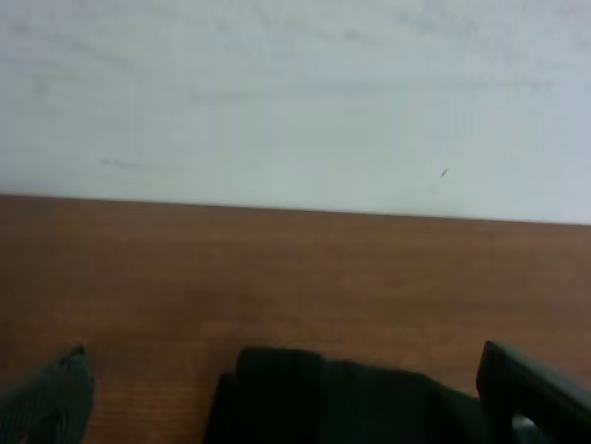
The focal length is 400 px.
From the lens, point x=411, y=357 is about 7.6 inches away.
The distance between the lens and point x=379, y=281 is 8.9 inches.
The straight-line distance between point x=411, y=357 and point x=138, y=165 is 6.9 inches.
